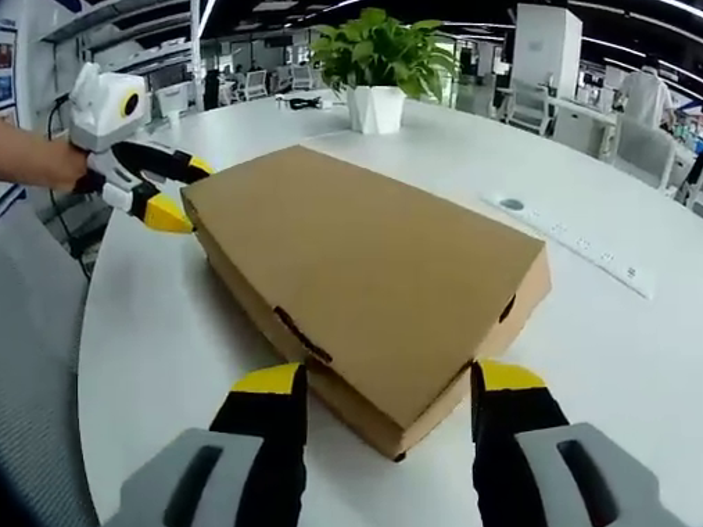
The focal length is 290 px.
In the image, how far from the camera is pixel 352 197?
210 mm

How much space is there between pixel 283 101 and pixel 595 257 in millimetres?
1201

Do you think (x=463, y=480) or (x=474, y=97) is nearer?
(x=463, y=480)

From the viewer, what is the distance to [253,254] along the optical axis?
171 millimetres

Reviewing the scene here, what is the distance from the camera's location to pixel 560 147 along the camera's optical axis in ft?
2.189

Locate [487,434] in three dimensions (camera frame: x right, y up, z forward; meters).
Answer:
(0.037, -0.050, 0.067)

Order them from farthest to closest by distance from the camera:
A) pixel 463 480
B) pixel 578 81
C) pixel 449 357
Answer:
pixel 578 81, pixel 463 480, pixel 449 357

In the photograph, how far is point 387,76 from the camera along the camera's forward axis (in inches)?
22.86

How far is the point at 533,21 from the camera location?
3055 mm

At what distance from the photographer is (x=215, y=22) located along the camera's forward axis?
14.918ft

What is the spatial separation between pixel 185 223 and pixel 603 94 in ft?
17.979

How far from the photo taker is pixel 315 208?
8.03 inches

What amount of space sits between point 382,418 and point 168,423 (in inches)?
7.19

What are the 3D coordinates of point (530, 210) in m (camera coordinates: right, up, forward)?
(0.269, 0.078, 0.379)

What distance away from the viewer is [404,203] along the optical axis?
198mm

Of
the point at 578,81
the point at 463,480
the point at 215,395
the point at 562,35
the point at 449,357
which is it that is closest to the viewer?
the point at 449,357

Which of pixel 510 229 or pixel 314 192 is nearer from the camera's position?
pixel 510 229

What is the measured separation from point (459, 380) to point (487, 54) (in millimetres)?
6836

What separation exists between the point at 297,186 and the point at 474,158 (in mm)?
465

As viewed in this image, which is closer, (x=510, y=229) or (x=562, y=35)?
(x=510, y=229)

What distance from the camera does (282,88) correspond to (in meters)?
5.235

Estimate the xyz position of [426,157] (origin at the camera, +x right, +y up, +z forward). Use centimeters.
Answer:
(14.8, 21.4, 55.0)

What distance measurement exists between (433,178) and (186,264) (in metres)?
0.402
